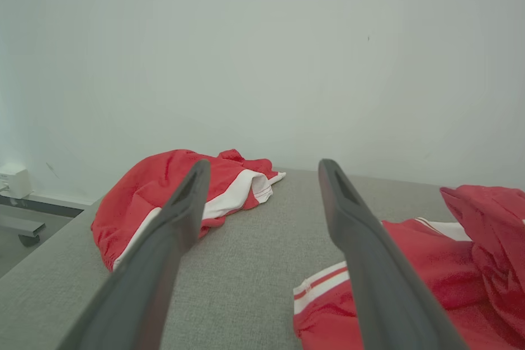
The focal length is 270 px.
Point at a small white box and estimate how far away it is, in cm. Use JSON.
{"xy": [10, 174], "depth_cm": 79.0}
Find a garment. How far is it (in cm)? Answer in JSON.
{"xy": [244, 177], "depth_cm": 36.4}
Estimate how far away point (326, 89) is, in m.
0.611
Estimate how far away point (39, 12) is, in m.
0.650
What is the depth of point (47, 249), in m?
0.323
